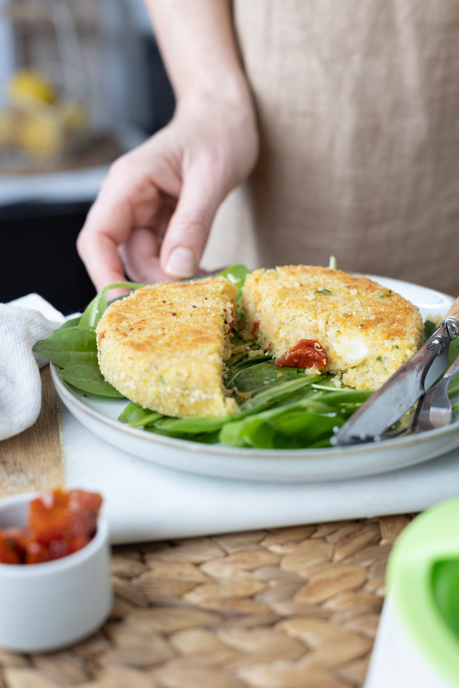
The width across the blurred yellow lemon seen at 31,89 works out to six centimetres.
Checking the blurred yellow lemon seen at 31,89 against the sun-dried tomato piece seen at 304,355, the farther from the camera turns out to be the blurred yellow lemon.
